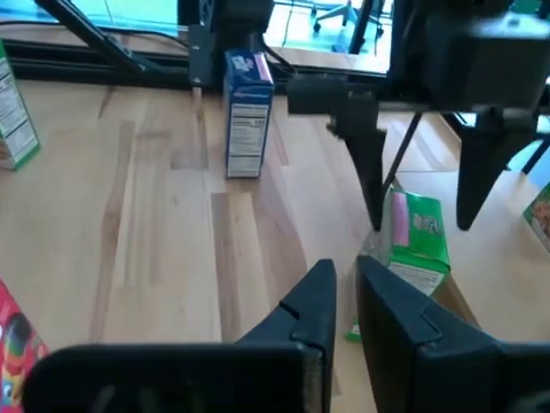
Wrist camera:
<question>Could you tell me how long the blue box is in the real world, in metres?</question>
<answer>about 0.137 m</answer>
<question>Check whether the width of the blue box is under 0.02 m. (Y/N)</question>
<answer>N</answer>
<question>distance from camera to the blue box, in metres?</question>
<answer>about 0.356 m</answer>
